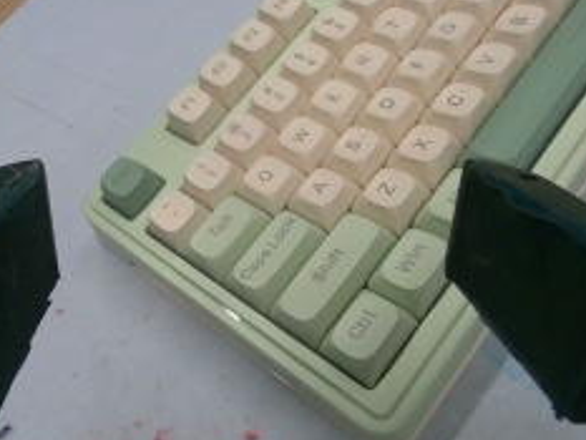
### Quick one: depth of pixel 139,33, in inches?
12.2 in

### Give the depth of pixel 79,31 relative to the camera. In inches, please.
13.1 in

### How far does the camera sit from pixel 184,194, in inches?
7.5 in

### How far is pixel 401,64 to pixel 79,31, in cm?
23.0 cm

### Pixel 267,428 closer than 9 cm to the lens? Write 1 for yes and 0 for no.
0

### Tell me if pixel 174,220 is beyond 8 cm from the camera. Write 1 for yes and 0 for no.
1

